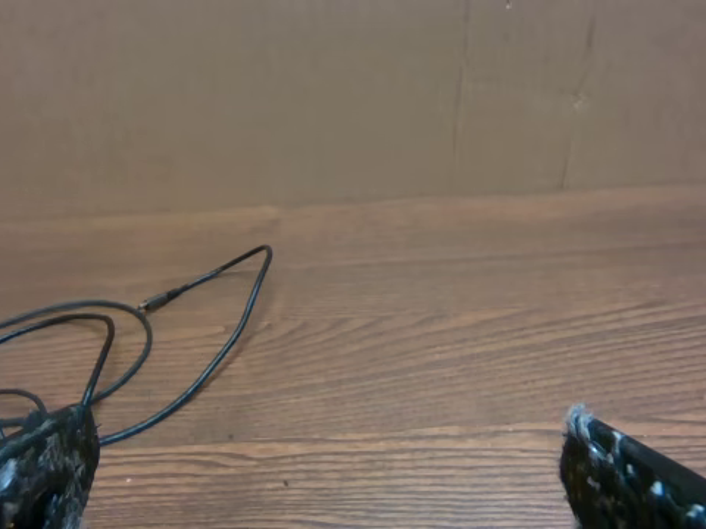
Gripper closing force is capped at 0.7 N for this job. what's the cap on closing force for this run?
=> Closing force is capped at 0.7 N.
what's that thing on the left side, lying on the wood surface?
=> It's a thin black cable with a plug-like end.
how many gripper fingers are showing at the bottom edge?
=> Two
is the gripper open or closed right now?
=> Open
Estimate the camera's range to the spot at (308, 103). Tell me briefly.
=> Depth: 561 millimeters.
